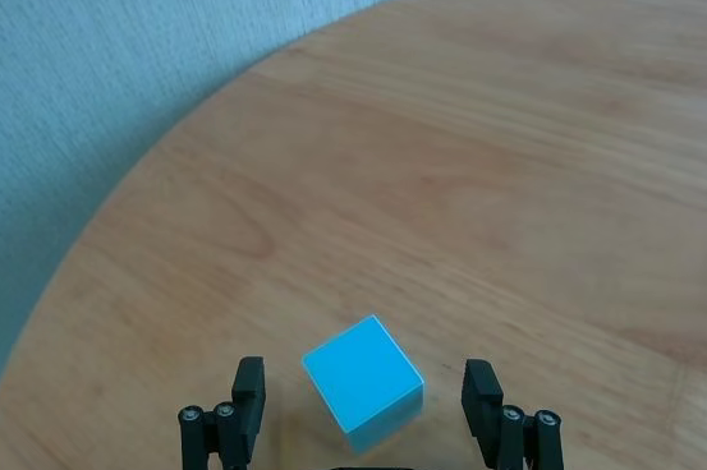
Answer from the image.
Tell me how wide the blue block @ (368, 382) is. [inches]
1.2 inches
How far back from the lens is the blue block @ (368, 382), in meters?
0.162 meters
